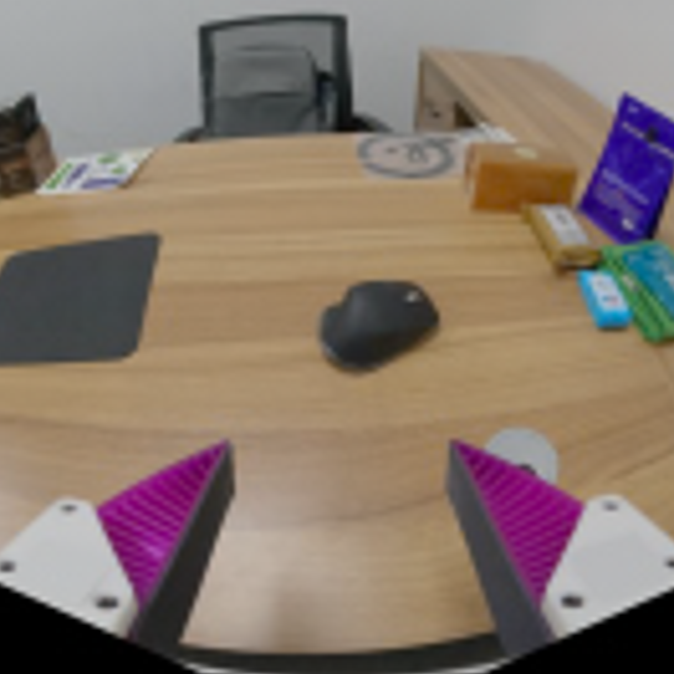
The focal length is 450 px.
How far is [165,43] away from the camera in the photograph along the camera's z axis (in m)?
1.444

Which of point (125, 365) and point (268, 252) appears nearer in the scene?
point (125, 365)

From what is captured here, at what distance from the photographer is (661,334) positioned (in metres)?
0.403

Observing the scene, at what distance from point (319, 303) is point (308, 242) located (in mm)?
105

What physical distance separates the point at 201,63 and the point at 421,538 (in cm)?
121.7

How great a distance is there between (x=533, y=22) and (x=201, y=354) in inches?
66.40

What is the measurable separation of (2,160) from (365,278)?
670 millimetres

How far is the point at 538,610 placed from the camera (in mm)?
71

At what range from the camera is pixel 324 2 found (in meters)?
1.389

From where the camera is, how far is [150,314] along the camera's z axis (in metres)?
0.450

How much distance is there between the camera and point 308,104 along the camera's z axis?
1027 mm

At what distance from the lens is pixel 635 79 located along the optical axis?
2.760ft

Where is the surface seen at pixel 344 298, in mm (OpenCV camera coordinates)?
(7, -34, 404)

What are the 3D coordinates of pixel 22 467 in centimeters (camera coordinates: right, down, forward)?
(-28.5, 12.9, 31.9)

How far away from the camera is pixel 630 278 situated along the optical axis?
1.483 ft

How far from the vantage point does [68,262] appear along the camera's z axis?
0.501 meters

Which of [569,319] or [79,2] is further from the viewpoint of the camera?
[79,2]

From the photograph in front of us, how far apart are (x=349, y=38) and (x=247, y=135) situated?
35.14 inches

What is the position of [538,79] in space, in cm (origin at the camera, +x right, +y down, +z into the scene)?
(61.8, -76.5, 109.0)

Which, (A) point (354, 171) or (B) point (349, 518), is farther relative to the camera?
(A) point (354, 171)

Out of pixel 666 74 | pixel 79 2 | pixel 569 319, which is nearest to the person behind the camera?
pixel 569 319

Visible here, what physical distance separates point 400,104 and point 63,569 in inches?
78.94

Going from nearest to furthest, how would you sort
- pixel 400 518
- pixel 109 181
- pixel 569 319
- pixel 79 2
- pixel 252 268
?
pixel 400 518 → pixel 569 319 → pixel 252 268 → pixel 109 181 → pixel 79 2
